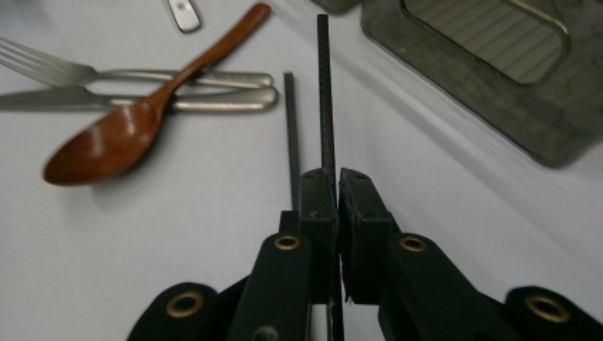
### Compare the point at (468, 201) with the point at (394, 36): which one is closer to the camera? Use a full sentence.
In the comparison between the point at (468, 201) and the point at (394, 36), the closer to the camera is the point at (468, 201).

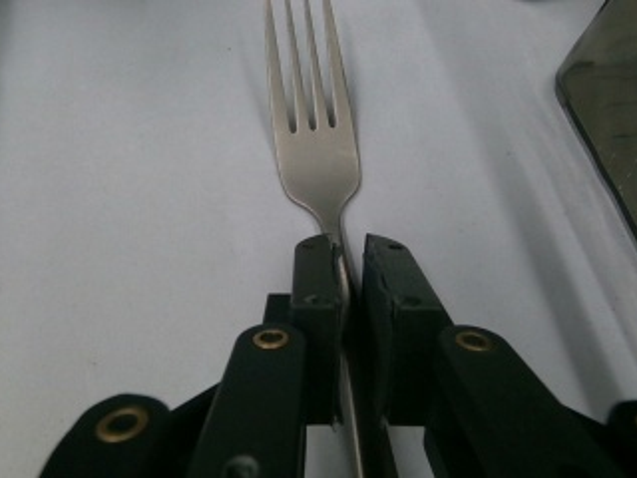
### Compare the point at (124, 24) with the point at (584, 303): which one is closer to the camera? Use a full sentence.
In the comparison between the point at (124, 24) and the point at (584, 303), the closer to the camera is the point at (584, 303).

